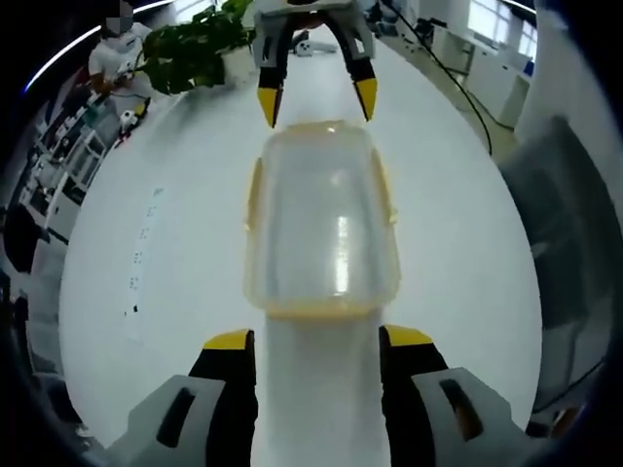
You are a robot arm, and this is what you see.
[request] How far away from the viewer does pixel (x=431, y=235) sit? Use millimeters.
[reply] roughly 210 millimeters
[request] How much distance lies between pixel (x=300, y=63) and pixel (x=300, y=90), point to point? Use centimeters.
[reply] roughly 21.4 centimeters
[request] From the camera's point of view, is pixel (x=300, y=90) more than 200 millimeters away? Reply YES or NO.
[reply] YES
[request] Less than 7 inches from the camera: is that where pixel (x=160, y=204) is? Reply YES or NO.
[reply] NO
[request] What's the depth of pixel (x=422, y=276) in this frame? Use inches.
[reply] roughly 7.6 inches
